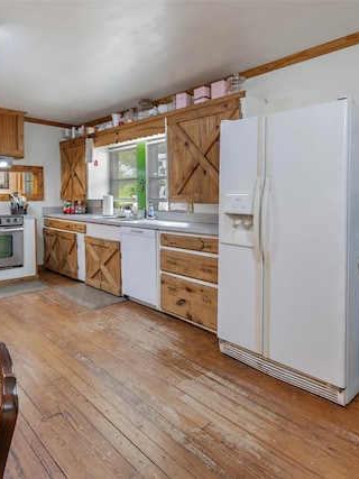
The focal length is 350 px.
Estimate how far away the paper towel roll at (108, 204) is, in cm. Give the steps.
Endpoints: (108, 194), (108, 216)
Actual size ≈ 32.5 cm
Apparent size = 216 − 194 = 22 px
Depth = focal length × actual size ÷ apparent size = 350 × 32.5 ÷ 22 = 517.0 cm
